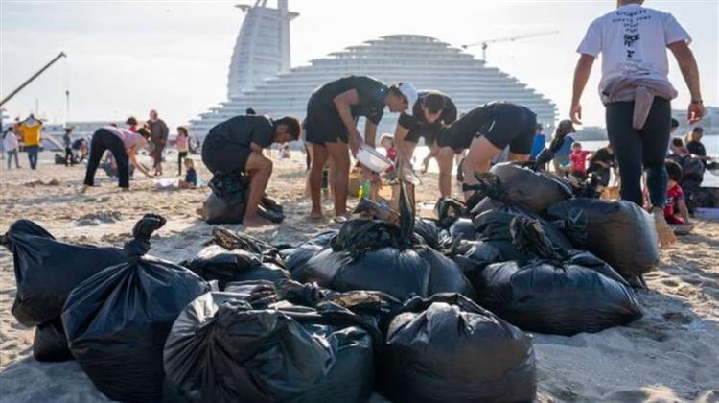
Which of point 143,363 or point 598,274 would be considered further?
point 598,274

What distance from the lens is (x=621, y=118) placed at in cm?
390

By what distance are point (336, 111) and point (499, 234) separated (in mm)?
2658

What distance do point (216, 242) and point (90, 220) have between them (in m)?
3.41

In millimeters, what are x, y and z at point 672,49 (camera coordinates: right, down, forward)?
(1829, -888, 3912)

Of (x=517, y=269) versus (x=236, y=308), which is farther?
(x=517, y=269)

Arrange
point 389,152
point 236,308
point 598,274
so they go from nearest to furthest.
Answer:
1. point 236,308
2. point 598,274
3. point 389,152

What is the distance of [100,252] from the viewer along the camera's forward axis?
91.1 inches

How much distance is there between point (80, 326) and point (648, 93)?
3.23m

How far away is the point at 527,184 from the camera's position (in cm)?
338

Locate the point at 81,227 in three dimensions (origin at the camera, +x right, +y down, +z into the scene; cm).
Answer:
(-227, 21, 546)

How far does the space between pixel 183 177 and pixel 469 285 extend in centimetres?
1051

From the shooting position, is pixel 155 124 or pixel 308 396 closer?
pixel 308 396

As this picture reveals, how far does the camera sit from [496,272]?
8.79ft

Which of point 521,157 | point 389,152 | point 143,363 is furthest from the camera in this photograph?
point 389,152

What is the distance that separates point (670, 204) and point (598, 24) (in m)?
2.02

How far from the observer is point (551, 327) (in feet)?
8.22

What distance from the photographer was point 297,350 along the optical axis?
160 cm

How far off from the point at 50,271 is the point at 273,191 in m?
7.10

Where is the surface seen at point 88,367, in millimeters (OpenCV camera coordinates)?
(-772, 471, 1909)

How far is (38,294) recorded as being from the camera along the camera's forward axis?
7.07ft

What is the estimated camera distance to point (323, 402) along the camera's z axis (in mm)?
1660

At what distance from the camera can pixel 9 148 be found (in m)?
17.0
